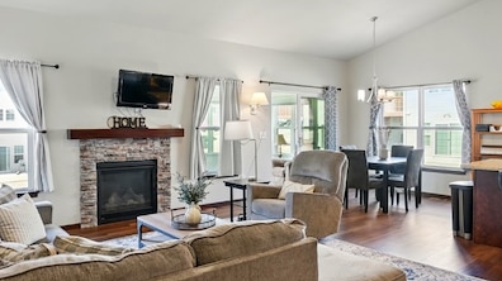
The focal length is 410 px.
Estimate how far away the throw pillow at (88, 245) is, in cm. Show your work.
Endpoints: (53, 245), (131, 248)
Real size ≈ 33.7 cm
Apparent size = √((131 - 53)² + (248 - 245)²) = 78 px
Distance from the camera = focal length × real size / apparent size = 410 × 33.7 / 78 = 177.1 cm
